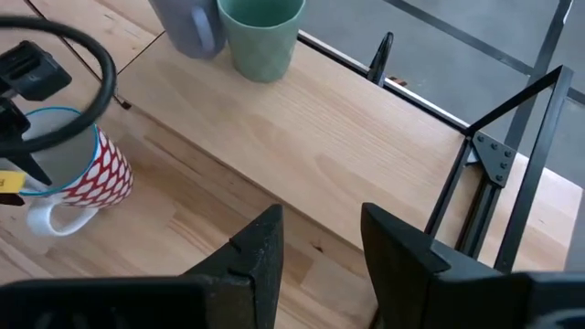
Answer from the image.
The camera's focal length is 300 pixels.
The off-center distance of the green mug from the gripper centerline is 1.8 inches to the left.
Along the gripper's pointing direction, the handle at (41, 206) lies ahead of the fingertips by 5.0 inches.
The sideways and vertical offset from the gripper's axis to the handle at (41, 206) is 9.1 inches to the left and 2.6 inches down.
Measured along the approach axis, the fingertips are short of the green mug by 9.2 inches.
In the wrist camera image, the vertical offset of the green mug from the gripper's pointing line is 2.5 inches up.
